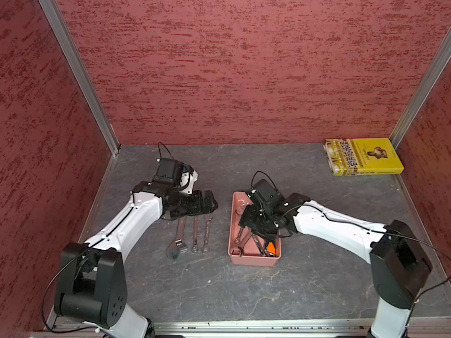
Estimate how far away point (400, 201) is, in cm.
109.1
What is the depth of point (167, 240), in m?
0.961
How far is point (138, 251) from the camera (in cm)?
93.1
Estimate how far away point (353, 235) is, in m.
0.524
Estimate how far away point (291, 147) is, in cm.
124.2
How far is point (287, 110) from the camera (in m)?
1.128
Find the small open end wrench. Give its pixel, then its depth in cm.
(206, 249), 94.0 cm
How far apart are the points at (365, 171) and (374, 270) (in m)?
0.709
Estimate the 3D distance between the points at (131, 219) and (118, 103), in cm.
71.7
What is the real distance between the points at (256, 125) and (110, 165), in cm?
64.4
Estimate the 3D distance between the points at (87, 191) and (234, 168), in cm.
55.6
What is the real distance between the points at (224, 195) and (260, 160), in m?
0.232
